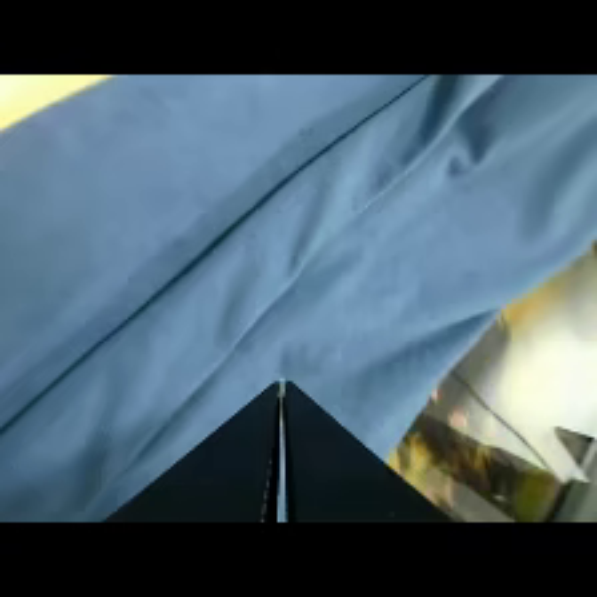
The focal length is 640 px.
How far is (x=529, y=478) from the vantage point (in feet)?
1.513

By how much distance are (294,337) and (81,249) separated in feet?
0.349

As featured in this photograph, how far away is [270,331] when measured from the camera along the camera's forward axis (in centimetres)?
27.8

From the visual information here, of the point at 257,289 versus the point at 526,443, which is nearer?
the point at 257,289

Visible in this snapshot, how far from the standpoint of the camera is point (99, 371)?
0.745ft

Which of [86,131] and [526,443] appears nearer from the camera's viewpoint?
[86,131]

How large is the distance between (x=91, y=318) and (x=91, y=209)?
0.038 meters

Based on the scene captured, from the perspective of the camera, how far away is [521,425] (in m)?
0.449

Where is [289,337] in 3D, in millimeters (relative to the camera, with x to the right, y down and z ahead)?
(5, 13, 284)

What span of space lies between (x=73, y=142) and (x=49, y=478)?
0.113 metres

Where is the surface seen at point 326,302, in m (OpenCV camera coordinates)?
(0.022, -0.003, 0.298)

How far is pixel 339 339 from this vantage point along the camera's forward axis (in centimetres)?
30.5

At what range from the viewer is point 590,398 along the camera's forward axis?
52.7cm

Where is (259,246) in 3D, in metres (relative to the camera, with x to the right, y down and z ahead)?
(-0.008, -0.026, 0.267)

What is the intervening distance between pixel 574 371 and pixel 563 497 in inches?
3.88

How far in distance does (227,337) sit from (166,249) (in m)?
0.044

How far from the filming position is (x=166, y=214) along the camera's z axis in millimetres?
239

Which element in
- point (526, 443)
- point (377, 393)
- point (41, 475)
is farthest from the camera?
point (526, 443)

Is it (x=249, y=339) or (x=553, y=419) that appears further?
(x=553, y=419)

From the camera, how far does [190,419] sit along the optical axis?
25.4cm

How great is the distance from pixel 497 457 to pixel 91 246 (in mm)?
319

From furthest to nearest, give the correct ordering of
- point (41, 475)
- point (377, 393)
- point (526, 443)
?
point (526, 443)
point (377, 393)
point (41, 475)

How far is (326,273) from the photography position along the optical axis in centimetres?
29.9
